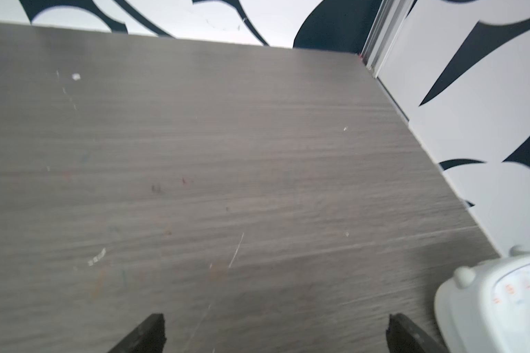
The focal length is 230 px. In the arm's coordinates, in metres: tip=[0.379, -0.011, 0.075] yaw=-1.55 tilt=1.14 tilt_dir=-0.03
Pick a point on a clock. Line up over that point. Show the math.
Clock: pixel (526, 326)
Spot straight below the gripper: (263, 347)
Error right in the picture ≈ 0.154 m
Error up in the picture ≈ 0.008 m
Picture right, in the arm's axes = (cos(yaw), sin(yaw)) = (cos(-1.55), sin(-1.55)) = (0.021, -1.000)
Picture up, in the arm's axes = (-sin(yaw), cos(yaw)) = (1.000, 0.021)
Move = error right × picture right + error up × picture up = 0.154 × (0.021, -1.000) + 0.008 × (1.000, 0.021) = (0.011, -0.154) m
Target = tip + move = (0.379, -0.011) + (0.011, -0.154) = (0.390, -0.165) m
Distance to move = √(0.011² + (-0.154)²) = 0.154 m
Lined up to begin with (within 0.02 m)? 0.154 ≥ 0.02, so no
